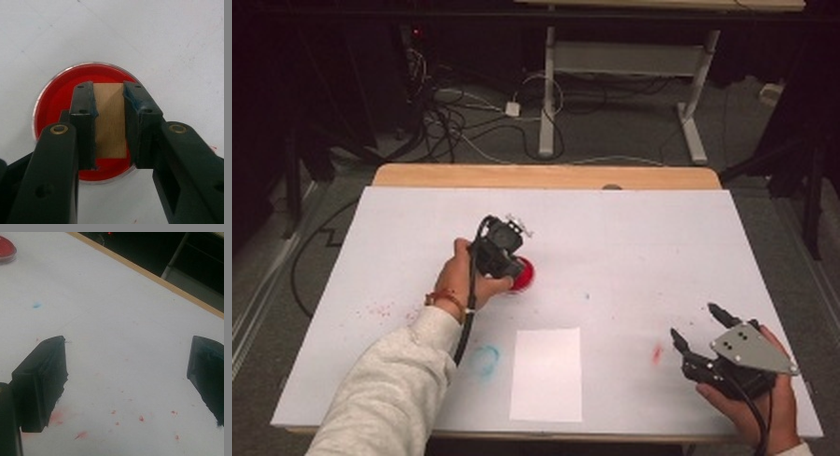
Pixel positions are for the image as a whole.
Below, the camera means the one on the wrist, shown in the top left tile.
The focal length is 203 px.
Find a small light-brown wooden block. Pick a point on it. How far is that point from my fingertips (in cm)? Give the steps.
Where the fingertips would meet: at (106, 103), depth ≈ 10.8 cm
Small light-brown wooden block: at (110, 121), depth ≈ 10.0 cm
Forward = object depth − fingertip depth = 10.0 − 10.8 = -0.8 cm
Right of the fingertips ≈ 0.2 cm
Down from the fingertips ≈ 0.9 cm
Straight-line distance = √(forward² + right² + down²) = √((-0.8)² + 0.2² + 0.9²) = 1.2 cm
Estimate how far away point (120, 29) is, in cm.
15.5
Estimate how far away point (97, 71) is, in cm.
13.6
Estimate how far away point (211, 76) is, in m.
0.145
